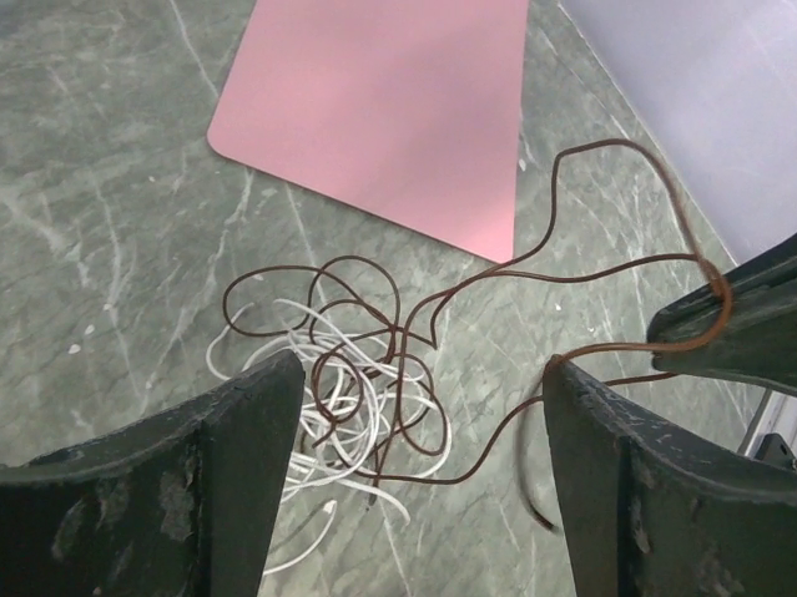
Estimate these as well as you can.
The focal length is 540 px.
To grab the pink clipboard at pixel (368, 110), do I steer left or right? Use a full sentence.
Relative to the end effector, the pink clipboard falls on the left.

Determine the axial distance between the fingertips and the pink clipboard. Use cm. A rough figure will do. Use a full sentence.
Ignoring sideways offset, the pink clipboard is ahead of the fingertips along the tool axis by 26 centimetres.

